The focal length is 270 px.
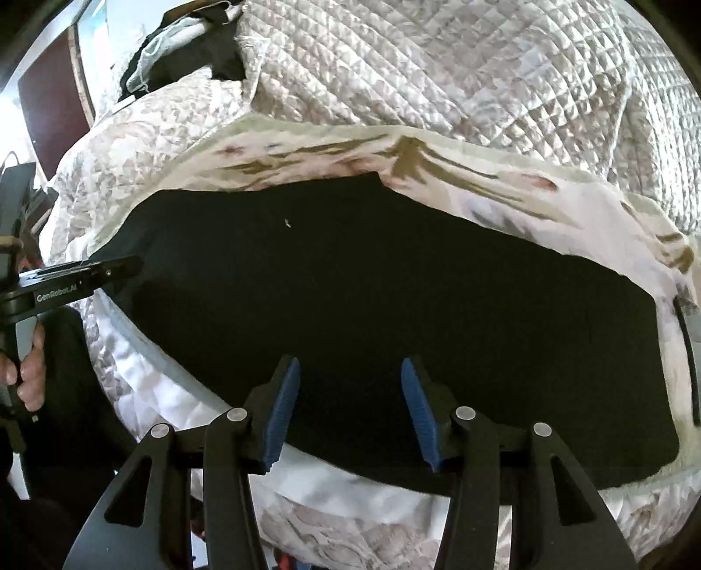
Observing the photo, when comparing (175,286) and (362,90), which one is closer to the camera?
(175,286)

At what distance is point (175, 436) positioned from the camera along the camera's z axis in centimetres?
6.5

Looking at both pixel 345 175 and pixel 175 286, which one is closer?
pixel 175 286

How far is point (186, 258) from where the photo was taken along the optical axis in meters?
0.214

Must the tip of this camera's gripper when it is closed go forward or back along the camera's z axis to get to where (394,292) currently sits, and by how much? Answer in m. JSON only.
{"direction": "forward", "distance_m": 0.041}

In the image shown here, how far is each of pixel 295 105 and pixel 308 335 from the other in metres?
0.550

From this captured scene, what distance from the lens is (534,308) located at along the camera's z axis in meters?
0.150

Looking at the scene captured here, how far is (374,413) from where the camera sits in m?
0.130

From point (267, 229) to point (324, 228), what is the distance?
0.052m

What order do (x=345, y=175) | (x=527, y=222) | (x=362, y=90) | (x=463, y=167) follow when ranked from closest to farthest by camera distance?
(x=527, y=222), (x=345, y=175), (x=463, y=167), (x=362, y=90)

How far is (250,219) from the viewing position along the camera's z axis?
236mm

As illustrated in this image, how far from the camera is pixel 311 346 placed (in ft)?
0.509

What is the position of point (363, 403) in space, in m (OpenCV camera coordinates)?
(0.008, 0.057, 0.134)

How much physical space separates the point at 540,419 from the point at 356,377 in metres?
0.113

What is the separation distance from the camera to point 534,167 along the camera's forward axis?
1.033ft

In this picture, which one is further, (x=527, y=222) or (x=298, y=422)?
(x=527, y=222)

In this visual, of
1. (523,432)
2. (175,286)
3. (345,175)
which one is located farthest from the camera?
(345,175)

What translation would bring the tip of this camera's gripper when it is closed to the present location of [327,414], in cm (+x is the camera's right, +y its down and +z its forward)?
(-1.2, 2.7, 0.3)

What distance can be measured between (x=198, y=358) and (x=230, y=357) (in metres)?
0.026

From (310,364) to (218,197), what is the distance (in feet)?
0.776

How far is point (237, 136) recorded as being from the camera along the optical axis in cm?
43.7

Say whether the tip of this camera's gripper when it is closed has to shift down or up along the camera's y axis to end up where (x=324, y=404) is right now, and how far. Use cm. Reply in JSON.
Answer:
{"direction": "down", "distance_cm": 2.2}

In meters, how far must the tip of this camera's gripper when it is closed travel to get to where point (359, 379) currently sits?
0.016

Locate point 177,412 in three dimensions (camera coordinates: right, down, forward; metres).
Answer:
(-0.118, 0.081, 0.145)

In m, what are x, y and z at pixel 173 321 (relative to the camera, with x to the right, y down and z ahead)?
(-0.134, 0.021, 0.175)

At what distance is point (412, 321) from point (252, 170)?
1.062 ft

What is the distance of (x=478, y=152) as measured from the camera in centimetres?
35.5
